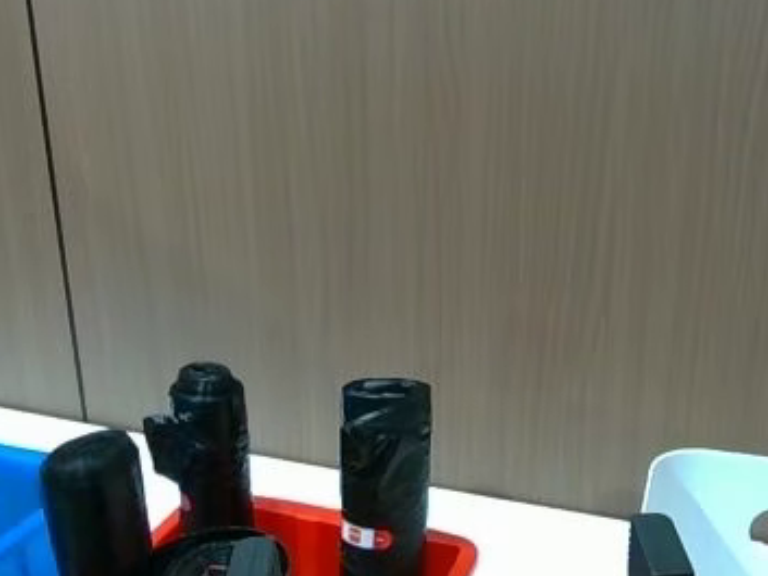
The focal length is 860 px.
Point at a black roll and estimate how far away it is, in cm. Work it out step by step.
Pixel: (384, 440)
Edge pixels: (342, 535), (423, 535)
Apparent span = 423 - 342 = 81 px
Actual span ≈ 4.1 cm
Distance from the camera = focal length * actual span / apparent span = 860 * 4.1 / 81 = 43.5 cm
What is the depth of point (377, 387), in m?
0.434
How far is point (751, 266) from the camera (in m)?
0.537
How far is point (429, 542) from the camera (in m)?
0.465
